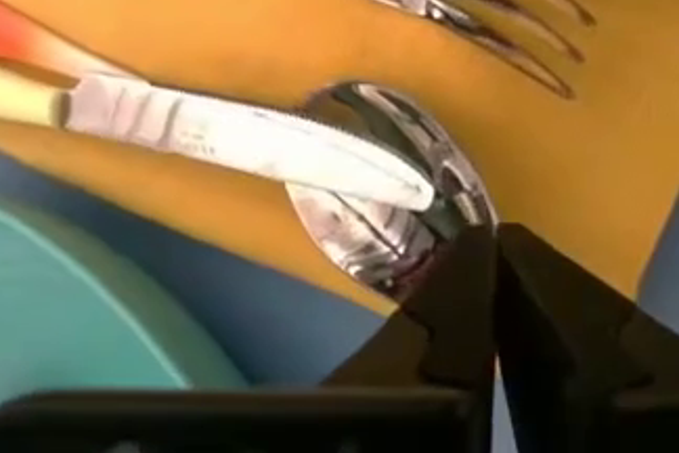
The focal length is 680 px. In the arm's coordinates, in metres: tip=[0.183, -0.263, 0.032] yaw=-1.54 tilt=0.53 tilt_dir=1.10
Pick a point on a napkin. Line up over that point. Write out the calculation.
Napkin: pixel (202, 1)
Where the gripper would land: (524, 225)
Error right in the picture ≈ -0.078 m
Error up in the picture ≈ 0.043 m
Picture right, in the arm's axes = (cos(yaw), sin(yaw)) = (cos(-1.54), sin(-1.54)) = (0.031, -1.000)
Picture up, in the arm's axes = (-sin(yaw), cos(yaw)) = (1.000, 0.031)
Move = error right × picture right + error up × picture up = -0.078 × (0.031, -1.000) + 0.043 × (1.000, 0.031) = (0.041, 0.079) m
New position = tip + move = (0.183, -0.263) + (0.041, 0.079) = (0.224, -0.184) m
Length of the move = √(0.041² + 0.079²) = 0.089 m
Lined up to begin with (within 0.02 m)? 0.089 ≥ 0.02, so no
